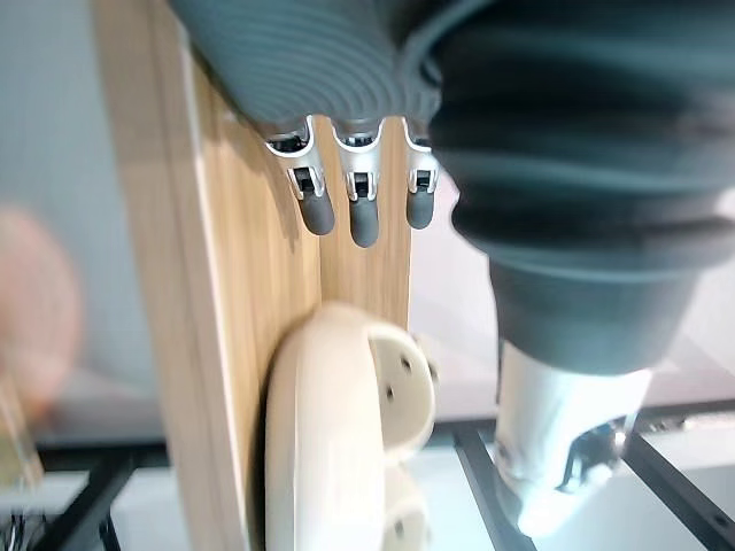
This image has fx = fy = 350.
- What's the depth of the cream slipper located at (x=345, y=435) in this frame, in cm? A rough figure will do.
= 10
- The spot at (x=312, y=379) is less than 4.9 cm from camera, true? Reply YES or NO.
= NO.
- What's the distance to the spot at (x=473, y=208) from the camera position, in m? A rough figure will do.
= 0.06
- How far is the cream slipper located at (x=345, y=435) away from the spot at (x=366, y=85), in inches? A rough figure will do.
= 3
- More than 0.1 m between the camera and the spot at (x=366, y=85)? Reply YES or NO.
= NO.
